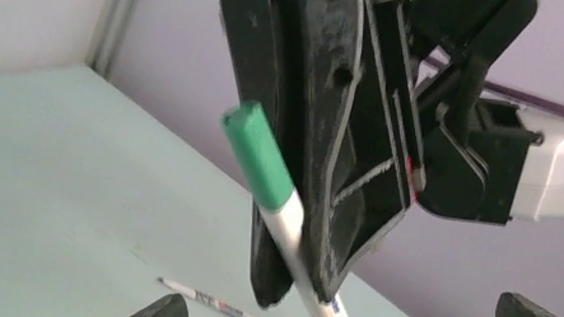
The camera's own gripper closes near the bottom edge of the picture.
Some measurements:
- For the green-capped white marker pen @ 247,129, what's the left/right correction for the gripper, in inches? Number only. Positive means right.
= -1.0
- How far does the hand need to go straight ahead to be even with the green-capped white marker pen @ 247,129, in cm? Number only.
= 3.6
